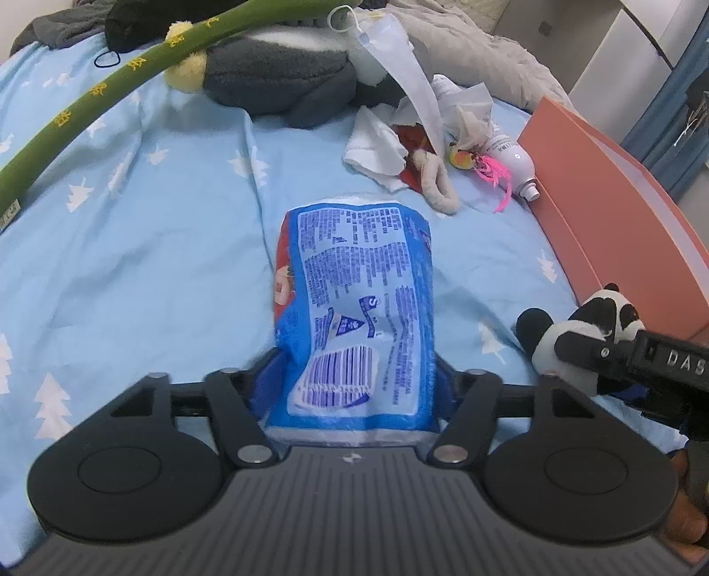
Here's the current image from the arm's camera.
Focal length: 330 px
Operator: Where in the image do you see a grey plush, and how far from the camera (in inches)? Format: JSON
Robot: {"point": [283, 75], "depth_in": 9.8}
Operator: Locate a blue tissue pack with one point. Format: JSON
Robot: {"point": [354, 305]}
